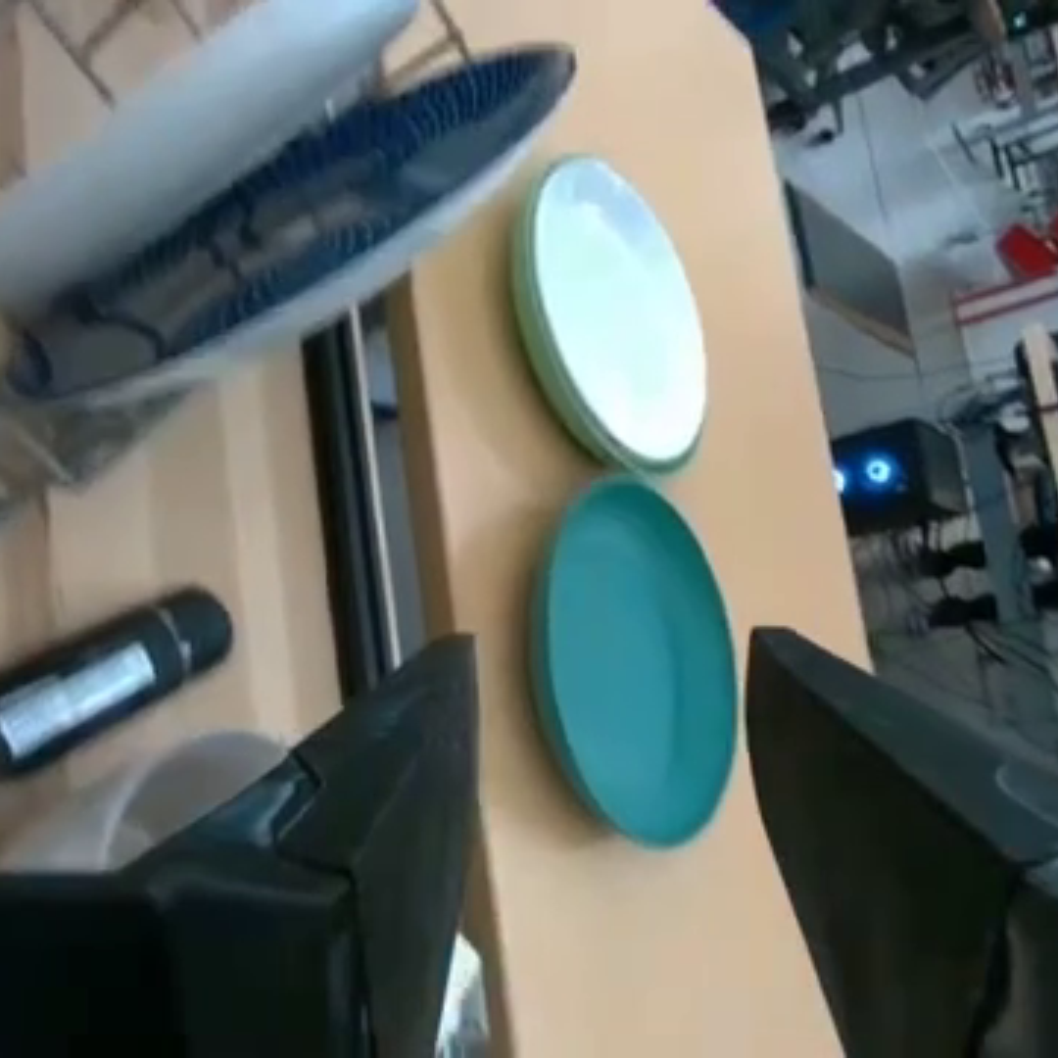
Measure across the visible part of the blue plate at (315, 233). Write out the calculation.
Real size ≈ 17.4 cm
Edges: (59, 398), (572, 60)
Apparent size = √((572 − 59)² + (398 − 60)²) = 614 px
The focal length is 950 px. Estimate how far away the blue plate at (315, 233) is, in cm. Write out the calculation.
Distance = focal length × real size ÷ apparent size = 950 × 17.4 ÷ 614 = 26.9 cm
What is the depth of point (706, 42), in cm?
112.0
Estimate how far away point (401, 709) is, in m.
0.083
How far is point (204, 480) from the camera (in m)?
0.431
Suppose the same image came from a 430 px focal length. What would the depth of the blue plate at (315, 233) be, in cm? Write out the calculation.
Distance = focal length × real size ÷ apparent size = 430 × 17.4 ÷ 614 = 12.2 cm
